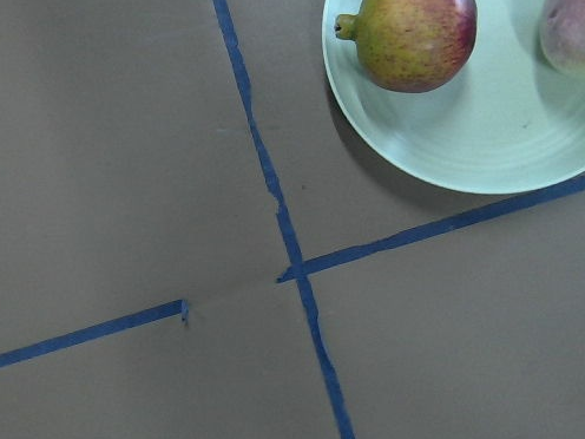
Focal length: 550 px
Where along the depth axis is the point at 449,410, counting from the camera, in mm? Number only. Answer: 395
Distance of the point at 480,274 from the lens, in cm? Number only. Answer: 39.6
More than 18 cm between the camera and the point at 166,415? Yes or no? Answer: yes
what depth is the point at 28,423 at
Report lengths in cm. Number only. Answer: 42.2
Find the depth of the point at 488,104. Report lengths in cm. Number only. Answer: 39.2
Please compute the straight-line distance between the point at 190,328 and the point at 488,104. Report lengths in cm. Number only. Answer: 27.2
